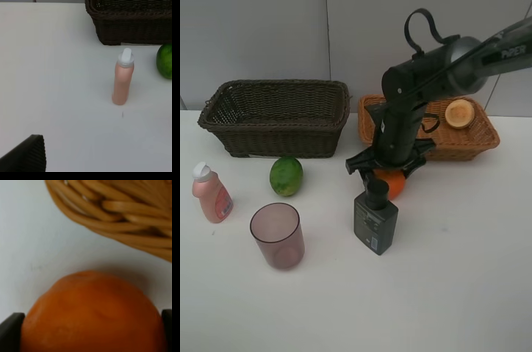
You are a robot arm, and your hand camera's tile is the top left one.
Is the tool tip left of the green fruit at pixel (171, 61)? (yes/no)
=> Yes.
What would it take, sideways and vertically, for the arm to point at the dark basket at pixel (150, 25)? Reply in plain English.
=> Go 8.9cm to the right and 1.3cm up.
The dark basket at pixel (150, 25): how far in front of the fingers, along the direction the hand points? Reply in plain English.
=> That'd be 39.3cm.
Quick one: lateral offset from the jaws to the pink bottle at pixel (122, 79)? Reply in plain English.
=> Best guess: 2.0cm to the right.
